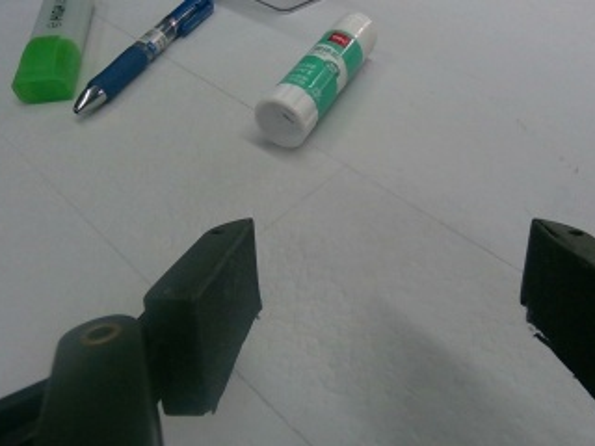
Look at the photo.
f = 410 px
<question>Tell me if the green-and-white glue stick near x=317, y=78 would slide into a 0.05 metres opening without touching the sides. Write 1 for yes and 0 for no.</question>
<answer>1</answer>
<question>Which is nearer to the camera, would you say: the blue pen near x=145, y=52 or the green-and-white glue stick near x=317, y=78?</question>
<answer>The green-and-white glue stick</answer>
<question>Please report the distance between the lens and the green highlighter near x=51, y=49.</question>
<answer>20.7 centimetres</answer>
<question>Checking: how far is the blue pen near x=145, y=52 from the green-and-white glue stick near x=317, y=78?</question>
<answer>10.8 centimetres</answer>
